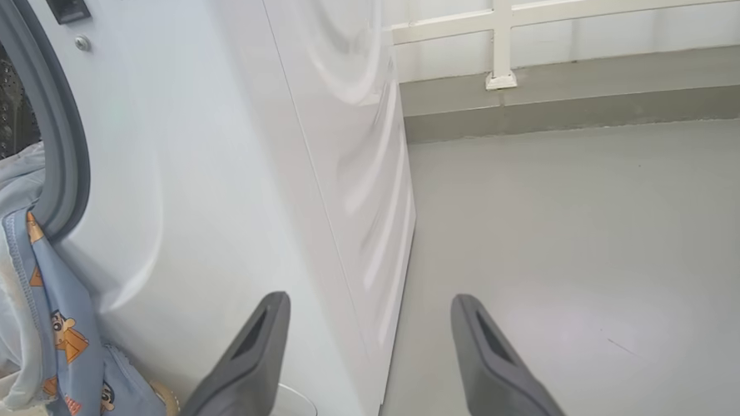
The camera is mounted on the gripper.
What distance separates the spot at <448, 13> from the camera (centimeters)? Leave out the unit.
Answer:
98.4
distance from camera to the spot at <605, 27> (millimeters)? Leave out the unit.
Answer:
1041
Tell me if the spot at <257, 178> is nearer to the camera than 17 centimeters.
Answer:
no
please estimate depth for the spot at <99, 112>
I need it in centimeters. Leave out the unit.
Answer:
25.5
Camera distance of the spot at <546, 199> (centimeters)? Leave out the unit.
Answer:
74.2
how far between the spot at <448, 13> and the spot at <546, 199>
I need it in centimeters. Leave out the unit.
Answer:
51.4
